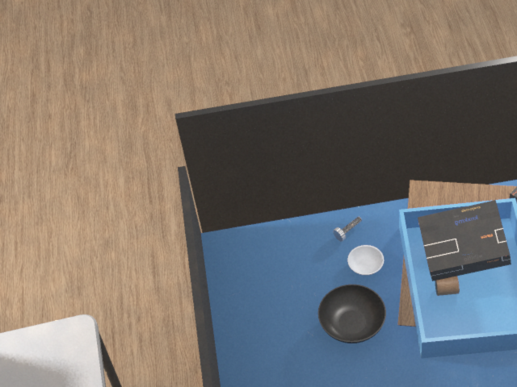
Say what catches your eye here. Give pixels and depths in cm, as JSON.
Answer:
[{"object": "box", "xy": [464, 240], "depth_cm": 258.0}, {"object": "bolt", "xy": [346, 229], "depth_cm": 277.1}]

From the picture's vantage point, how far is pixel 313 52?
4.163 m

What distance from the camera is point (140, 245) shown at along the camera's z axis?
3646 millimetres

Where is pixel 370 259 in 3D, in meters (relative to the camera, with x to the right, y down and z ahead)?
(0.291, 0.171, 2.730)

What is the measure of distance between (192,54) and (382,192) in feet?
4.155

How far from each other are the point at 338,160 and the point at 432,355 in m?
0.806

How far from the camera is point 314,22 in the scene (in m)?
4.271

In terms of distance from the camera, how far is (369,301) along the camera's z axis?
263.1 centimetres

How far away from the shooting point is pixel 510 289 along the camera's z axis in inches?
103.53

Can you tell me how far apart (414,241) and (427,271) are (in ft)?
0.328

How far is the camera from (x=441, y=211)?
2729mm

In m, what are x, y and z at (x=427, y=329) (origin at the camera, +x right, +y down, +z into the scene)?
(0.416, 0.334, 2.581)

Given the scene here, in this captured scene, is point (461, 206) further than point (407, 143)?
No

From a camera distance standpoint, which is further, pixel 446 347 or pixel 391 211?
pixel 391 211

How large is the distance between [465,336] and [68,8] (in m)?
2.638

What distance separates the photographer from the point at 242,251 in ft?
9.158

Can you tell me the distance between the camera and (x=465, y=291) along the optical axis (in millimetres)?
2638

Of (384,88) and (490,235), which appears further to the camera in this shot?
(384,88)
